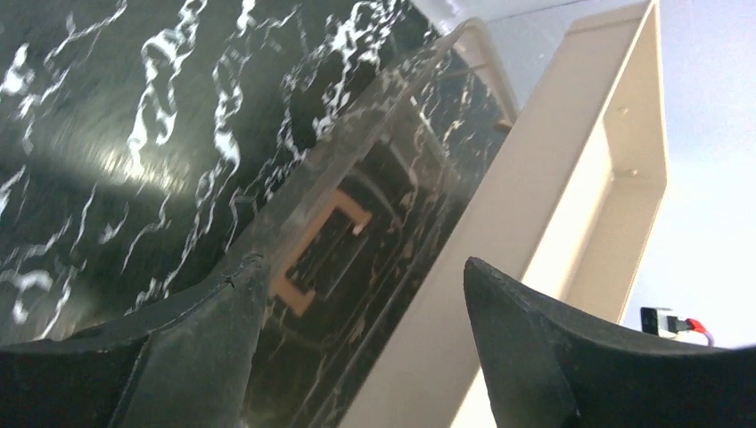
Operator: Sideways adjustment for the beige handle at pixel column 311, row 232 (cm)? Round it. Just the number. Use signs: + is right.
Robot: -5
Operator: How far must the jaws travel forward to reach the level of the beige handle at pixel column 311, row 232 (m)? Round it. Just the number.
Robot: 0.14
